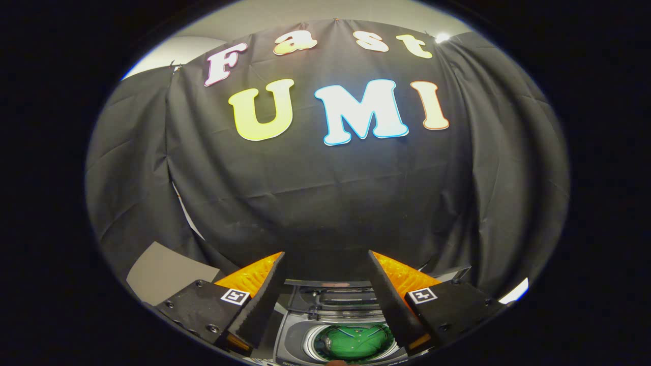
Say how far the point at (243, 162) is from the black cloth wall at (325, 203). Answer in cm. 44.4 centimeters
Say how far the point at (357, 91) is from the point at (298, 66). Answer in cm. 32.4 centimeters
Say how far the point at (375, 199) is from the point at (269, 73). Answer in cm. 86.3 centimeters
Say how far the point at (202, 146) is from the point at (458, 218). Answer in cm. 149.1 centimeters
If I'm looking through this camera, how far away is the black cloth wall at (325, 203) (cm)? 72.9 centimeters
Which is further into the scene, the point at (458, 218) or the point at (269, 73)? The point at (458, 218)
